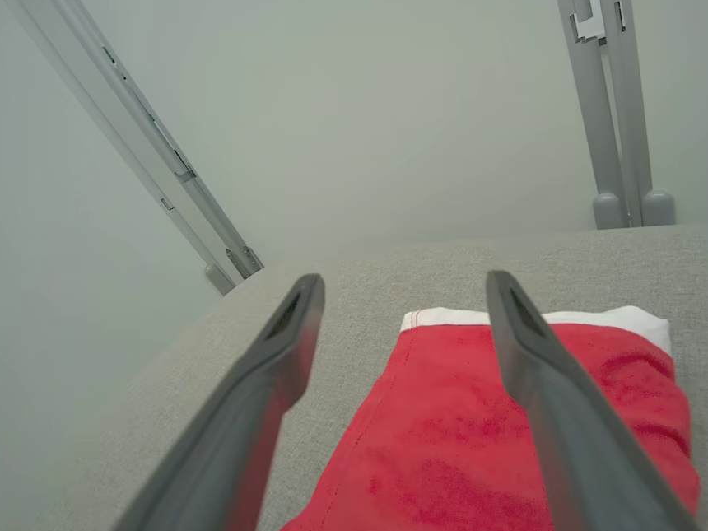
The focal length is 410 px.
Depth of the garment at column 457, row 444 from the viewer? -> The camera is separated from the garment at column 457, row 444 by 18.3cm.
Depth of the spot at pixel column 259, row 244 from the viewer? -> The camera is separated from the spot at pixel column 259, row 244 by 125.8cm.
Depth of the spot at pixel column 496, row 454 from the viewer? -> The camera is separated from the spot at pixel column 496, row 454 by 17.2cm.
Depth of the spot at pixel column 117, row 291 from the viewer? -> The camera is separated from the spot at pixel column 117, row 291 by 104.6cm.
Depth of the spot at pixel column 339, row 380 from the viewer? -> The camera is separated from the spot at pixel column 339, row 380 by 33.3cm.
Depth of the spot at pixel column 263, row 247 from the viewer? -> The camera is separated from the spot at pixel column 263, row 247 by 125.3cm.
